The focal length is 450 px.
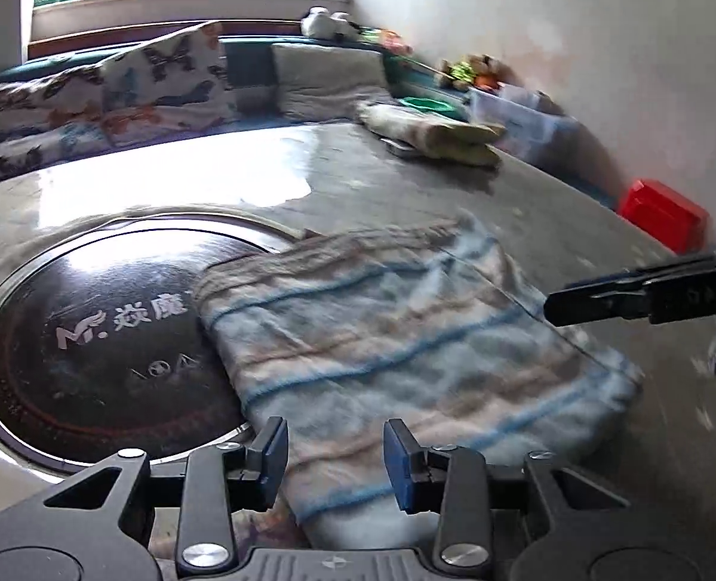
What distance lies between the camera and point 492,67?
1.920m

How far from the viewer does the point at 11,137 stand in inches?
48.63

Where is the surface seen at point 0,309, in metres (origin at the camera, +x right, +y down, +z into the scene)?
(-0.254, 0.009, 0.241)

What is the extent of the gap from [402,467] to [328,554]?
0.051 m

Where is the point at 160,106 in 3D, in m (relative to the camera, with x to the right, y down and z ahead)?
(-0.799, -0.773, 1.587)

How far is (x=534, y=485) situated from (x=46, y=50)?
2.376 meters

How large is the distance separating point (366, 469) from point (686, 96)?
187.6cm

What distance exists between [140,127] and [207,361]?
163.7 cm

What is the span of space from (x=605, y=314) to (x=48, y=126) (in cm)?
184.9

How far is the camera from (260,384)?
0.662 feet

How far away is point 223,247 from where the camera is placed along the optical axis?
33.9 cm

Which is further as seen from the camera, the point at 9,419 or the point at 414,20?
the point at 414,20

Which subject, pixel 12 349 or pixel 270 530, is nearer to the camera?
pixel 270 530

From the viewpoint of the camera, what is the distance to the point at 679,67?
123.3 centimetres

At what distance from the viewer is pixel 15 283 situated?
265mm

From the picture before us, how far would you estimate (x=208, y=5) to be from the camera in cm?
215.0

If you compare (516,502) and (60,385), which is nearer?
(516,502)

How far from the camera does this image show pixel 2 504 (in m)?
0.134

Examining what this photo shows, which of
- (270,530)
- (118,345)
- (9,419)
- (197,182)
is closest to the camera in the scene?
(270,530)

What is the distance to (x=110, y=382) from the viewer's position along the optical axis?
8.47 inches

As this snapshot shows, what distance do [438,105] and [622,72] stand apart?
894 millimetres

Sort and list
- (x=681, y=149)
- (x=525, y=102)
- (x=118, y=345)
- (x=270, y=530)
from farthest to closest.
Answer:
1. (x=525, y=102)
2. (x=681, y=149)
3. (x=118, y=345)
4. (x=270, y=530)

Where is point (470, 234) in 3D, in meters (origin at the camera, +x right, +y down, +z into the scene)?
(0.084, -0.043, 0.325)
